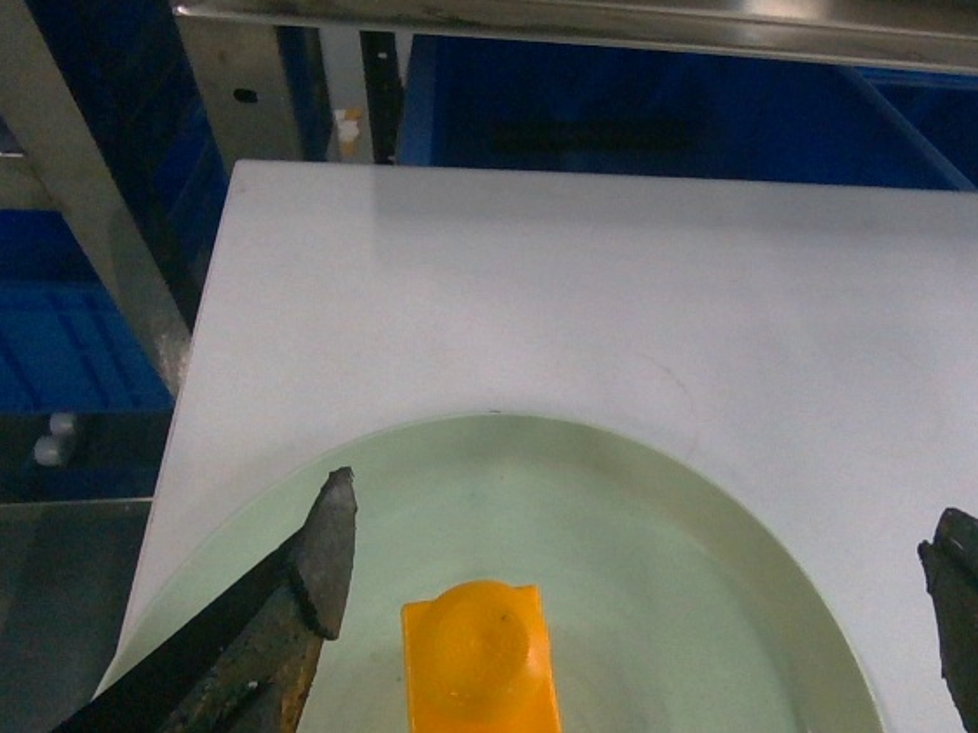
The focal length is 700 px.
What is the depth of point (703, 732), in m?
0.180
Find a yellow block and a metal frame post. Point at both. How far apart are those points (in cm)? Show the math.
Yellow block: at (489, 669), depth ≈ 12.8 cm
Metal frame post: at (87, 216), depth ≈ 38.4 cm
Gap in the image plane ≈ 29.1 cm
Depth gap = 38.4 - 12.8 = 25.6 cm
Straight-line distance = sqrt(gap in the image plane^2 + depth gap^2) = sqrt(29.1^2 + 25.6^2) = 38.8 cm
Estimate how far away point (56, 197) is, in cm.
37.2
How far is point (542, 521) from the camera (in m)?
0.204
